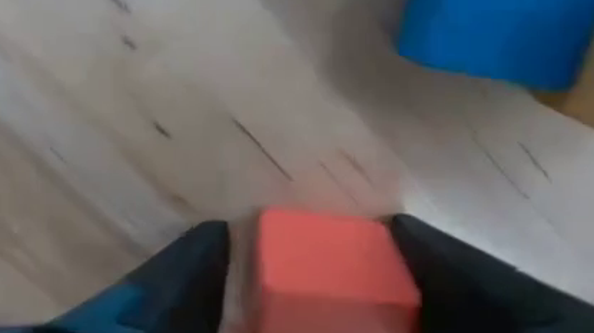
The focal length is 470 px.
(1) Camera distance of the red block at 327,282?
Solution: I'd estimate 3.4 in.
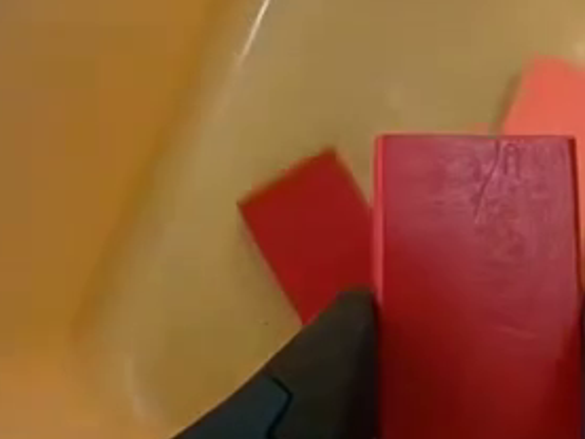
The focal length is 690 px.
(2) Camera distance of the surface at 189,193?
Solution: I'd estimate 7.5 in.
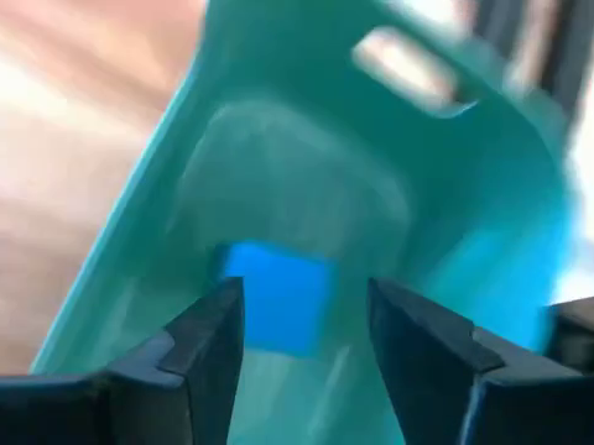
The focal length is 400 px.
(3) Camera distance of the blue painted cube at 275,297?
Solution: I'd estimate 6.2 in.
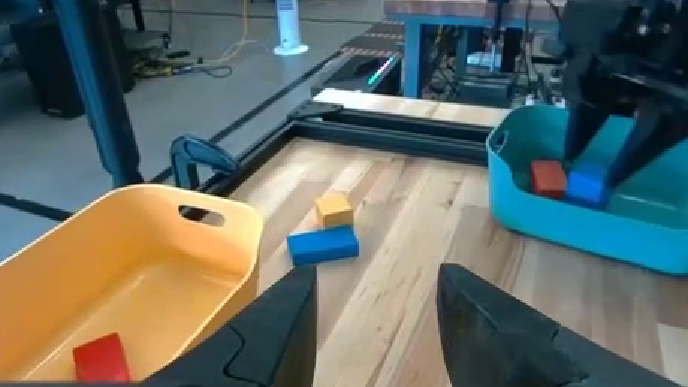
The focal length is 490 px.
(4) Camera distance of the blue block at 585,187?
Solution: I'd estimate 16.9 in.
